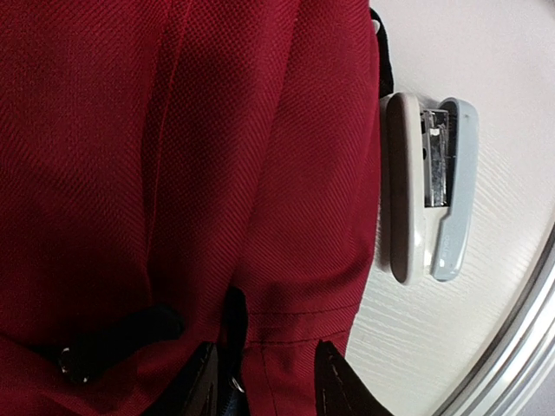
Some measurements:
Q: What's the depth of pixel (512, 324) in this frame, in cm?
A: 16.3 cm
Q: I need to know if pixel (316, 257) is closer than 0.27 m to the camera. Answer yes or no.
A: Yes
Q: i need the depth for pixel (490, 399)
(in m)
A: 0.164 m
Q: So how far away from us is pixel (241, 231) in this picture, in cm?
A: 9.1 cm
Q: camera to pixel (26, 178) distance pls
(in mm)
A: 60 mm
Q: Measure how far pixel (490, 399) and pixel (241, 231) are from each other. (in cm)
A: 26.5 cm
